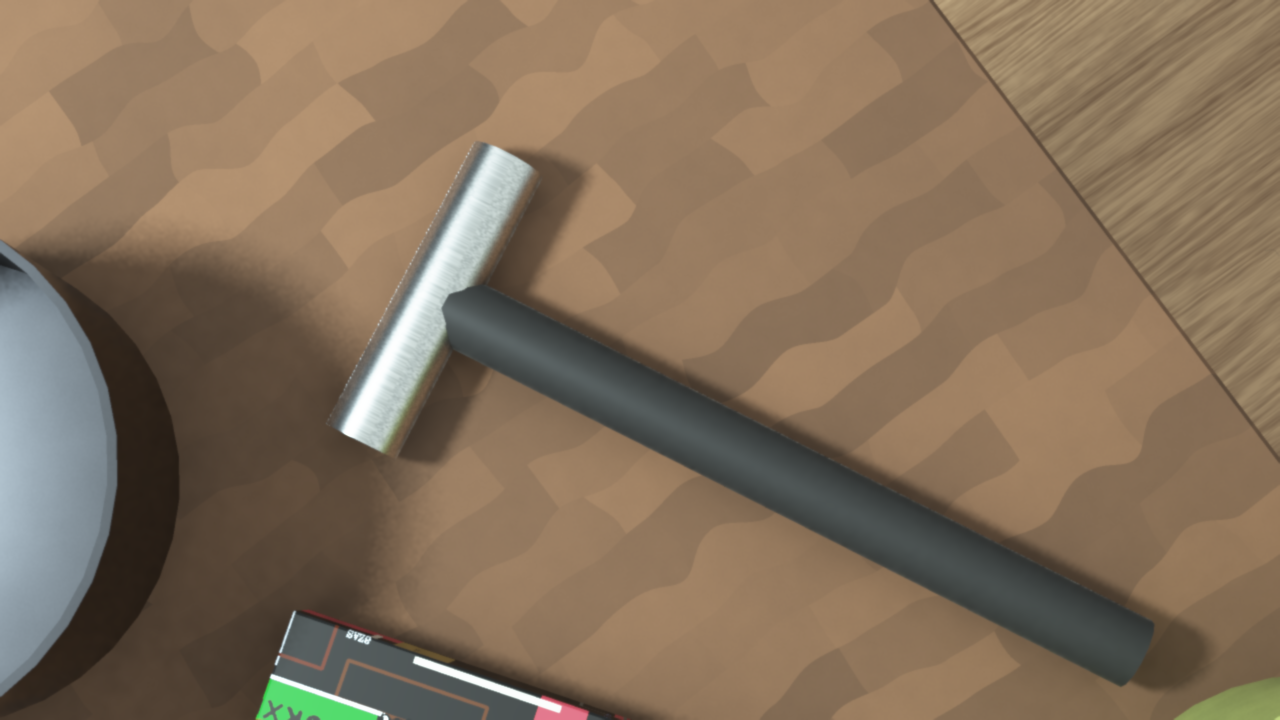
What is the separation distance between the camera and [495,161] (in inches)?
26.94

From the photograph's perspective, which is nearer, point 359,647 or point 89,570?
point 89,570

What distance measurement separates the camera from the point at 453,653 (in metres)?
0.692

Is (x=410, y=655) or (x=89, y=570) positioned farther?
(x=410, y=655)

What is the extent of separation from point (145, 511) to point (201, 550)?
52mm

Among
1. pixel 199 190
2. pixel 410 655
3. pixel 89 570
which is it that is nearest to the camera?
pixel 89 570

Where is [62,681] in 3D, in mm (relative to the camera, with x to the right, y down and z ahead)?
(-192, 107, 666)

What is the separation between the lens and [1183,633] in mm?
693

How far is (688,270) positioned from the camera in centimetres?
70.7

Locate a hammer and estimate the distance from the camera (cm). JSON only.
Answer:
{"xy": [690, 428], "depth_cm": 67.5}

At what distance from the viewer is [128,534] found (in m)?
0.627

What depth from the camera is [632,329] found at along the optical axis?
0.705 meters

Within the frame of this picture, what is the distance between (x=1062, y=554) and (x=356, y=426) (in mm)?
247

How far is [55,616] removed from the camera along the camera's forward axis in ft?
2.260

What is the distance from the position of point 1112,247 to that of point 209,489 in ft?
1.075

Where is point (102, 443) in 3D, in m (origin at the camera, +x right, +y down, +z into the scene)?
(-0.186, 0.029, 0.695)

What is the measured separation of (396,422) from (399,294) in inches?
1.73

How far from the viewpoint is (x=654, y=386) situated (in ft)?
2.226
